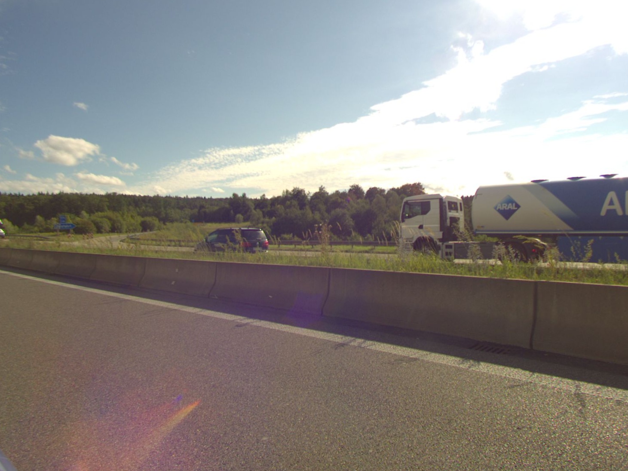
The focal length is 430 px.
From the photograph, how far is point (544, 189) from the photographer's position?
51.5 ft

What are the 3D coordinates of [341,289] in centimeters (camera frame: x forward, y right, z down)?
(760, 49, 93)

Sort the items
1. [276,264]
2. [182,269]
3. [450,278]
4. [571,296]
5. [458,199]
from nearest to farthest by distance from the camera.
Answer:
[571,296]
[450,278]
[276,264]
[182,269]
[458,199]

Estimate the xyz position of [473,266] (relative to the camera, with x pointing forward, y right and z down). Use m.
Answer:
(7.70, 2.86, 0.53)

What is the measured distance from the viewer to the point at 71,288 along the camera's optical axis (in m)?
12.4

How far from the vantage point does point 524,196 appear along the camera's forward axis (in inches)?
630

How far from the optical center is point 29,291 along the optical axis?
12.0 metres

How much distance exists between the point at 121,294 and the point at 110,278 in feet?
10.4

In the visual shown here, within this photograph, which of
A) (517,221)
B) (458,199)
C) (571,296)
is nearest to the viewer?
(571,296)

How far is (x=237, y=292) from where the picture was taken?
31.1 feet

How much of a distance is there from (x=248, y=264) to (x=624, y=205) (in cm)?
1248

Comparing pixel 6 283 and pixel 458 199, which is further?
pixel 458 199

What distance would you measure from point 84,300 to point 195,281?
251 centimetres

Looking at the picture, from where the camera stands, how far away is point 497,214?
18.3 metres

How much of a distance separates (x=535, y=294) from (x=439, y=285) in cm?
133

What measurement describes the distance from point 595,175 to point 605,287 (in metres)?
12.4

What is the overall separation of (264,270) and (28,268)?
15513mm

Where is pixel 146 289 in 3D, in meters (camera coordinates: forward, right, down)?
(11.97, -4.65, 1.44)

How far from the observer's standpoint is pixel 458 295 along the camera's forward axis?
6246 mm

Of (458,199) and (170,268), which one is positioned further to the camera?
(458,199)

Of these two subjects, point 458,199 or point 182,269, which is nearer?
point 182,269

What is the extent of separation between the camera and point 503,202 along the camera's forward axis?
662 inches

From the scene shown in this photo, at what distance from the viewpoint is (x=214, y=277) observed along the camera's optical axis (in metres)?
10.2
